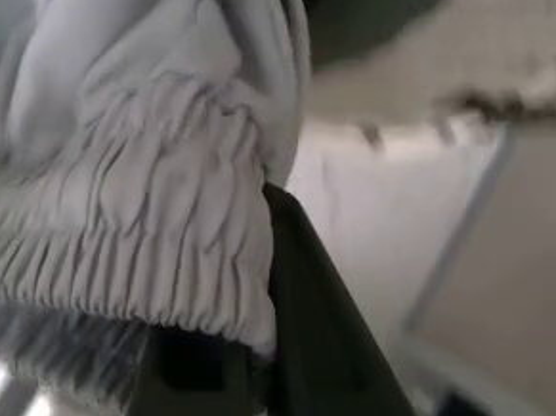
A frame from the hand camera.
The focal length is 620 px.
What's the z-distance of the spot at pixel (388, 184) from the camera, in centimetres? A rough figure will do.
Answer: Around 95 centimetres.
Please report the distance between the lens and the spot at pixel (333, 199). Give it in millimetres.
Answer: Around 894 millimetres.
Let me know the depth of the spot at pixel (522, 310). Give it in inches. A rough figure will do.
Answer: Around 37 inches.
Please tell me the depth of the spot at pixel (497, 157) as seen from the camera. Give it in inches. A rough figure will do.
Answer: Around 40 inches.
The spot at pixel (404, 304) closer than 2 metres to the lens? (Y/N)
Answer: Y.
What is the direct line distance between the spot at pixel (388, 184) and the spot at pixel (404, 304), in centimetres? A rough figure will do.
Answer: Around 23 centimetres.
